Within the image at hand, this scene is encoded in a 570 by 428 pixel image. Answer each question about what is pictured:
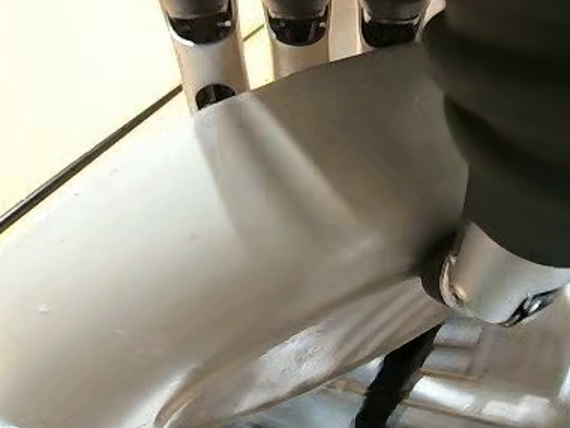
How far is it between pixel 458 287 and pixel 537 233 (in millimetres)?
36

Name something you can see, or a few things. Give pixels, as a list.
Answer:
- pale plate (210, 275)

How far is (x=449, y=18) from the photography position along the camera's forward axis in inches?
2.35

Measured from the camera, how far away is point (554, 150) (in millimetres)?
59

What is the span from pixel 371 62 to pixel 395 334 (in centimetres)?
8.5

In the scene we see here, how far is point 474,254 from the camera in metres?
0.09

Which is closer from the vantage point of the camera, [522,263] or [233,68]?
[522,263]

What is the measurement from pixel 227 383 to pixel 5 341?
0.169ft

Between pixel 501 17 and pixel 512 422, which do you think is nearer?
pixel 501 17

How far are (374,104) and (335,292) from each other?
0.138ft

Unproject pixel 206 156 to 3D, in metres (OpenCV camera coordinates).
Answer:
(-0.017, -0.012, 0.103)

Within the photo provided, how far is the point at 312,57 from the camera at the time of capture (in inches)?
5.69

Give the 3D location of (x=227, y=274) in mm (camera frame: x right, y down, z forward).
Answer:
(-12, 13, 102)

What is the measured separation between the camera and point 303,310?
107mm

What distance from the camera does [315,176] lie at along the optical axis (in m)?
0.10

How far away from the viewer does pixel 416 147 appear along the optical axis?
0.10 metres

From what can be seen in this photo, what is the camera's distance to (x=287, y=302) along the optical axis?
10.5 cm

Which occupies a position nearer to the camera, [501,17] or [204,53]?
[501,17]
